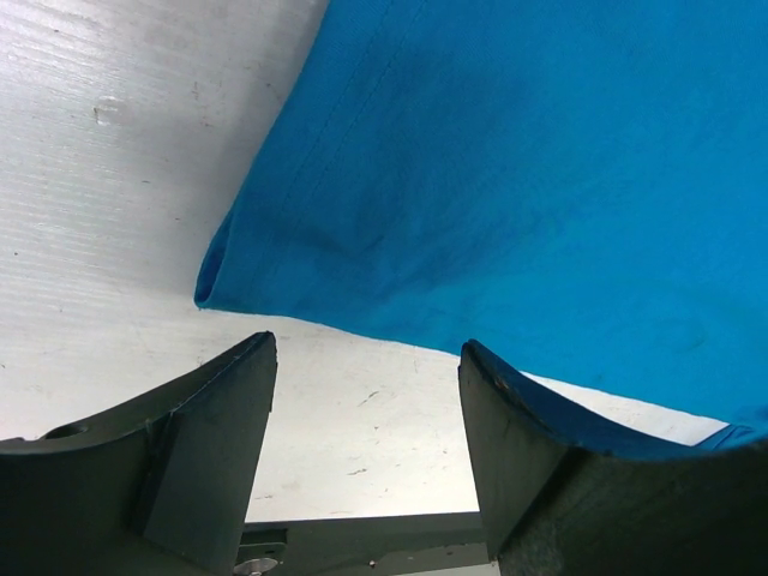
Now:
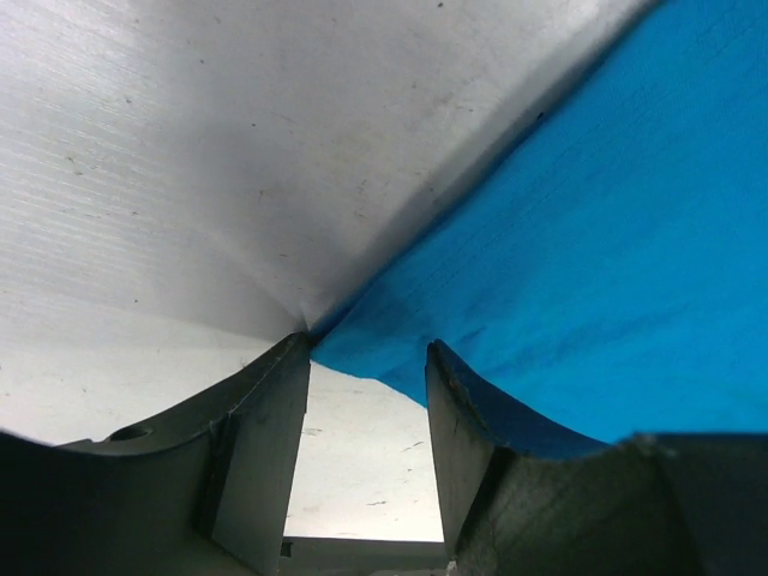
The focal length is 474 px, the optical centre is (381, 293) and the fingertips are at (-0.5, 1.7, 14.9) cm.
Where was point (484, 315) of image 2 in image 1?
[375, 221]
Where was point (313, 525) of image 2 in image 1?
[301, 504]
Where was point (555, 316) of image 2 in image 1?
[455, 215]
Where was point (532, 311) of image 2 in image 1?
[427, 212]
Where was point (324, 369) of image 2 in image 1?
[226, 313]
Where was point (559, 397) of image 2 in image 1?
[499, 318]
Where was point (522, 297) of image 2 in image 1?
[410, 195]
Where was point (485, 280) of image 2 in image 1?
[362, 179]
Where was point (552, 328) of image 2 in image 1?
[457, 229]
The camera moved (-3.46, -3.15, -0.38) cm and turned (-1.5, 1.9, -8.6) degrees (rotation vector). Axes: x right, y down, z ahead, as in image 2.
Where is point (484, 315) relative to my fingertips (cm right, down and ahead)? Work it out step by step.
Match in image 1: (375, 221)
Lens distortion: small
With the camera's turn undone = (375, 221) rotated by (1.5, -1.9, 8.6) degrees = (371, 207)
Parallax in x = 371 - 484 = -113 px
Pixels from centre = 371 - 381 = -10 px
Depth = (focal length * move right - pixels from centre * move ahead) / parallax = (474 * (-3.46) - (-10) * (-0.38)) / (-113) = (-1640.04 - 3.8) / (-113) = -1643.84 / (-113) = 14.5 cm
Right of the camera = (x - centre x) * depth / focal length = (484 - 381) * 14.5 / 474 = 3.2 cm
Down from the camera = (y - centre y) * depth / focal length = (315 - 293) * 14.5 / 474 = 0.7 cm
Offset = (right, down, depth) - fingertips = (3.2, 0.7, 14.5) - (-0.5, 1.7, 14.9) = (3.7, -1.0, -0.4) cm
Is that point where the fingertips would close? maybe
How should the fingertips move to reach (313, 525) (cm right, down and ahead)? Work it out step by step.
Match in image 1: (301, 504)
Lens distortion: small
With the camera's turn undone = (301, 504) rotated by (1.5, -1.9, 8.6) degrees = (256, 475)
Parallax in x = 256 - 313 = -57 px
Pixels from centre = 256 - 381 = -125 px
Depth = (focal length * move right - pixels from centre * move ahead) / parallax = (474 * (-3.46) - (-125) * (-0.38)) / (-57) = (-1640.04 - 47.5) / (-57) = -1687.54 / (-57) = 29.6 cm
Right of the camera = (x - centre x) * depth / focal length = (313 - 381) * 29.6 / 474 = -4.2 cm
Down from the camera = (y - centre y) * depth / focal length = (525 - 293) * 29.6 / 474 = 14.5 cm
Offset = (right, down, depth) - fingertips = (-4.2, 14.5, 29.6) - (-0.5, 1.7, 14.9) = (-3.7, 12.8, 14.7) cm
Is that point where the fingertips would close? no
